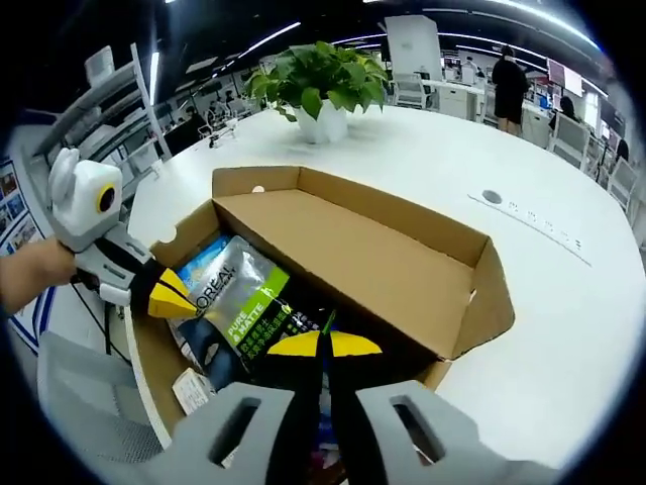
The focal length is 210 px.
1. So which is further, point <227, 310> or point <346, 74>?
point <346, 74>
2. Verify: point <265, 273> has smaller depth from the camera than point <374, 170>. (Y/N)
Y
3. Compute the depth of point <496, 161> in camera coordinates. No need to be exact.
37 cm
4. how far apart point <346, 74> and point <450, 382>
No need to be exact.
58 cm
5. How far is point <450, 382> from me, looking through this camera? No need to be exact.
13 cm
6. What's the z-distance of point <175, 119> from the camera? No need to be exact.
438 cm
